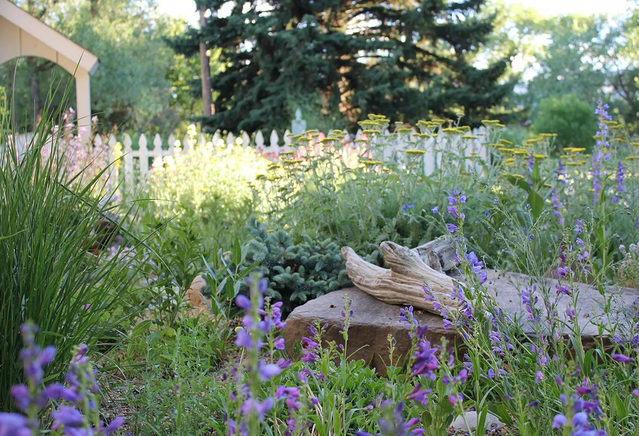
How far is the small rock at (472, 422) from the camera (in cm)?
195.8
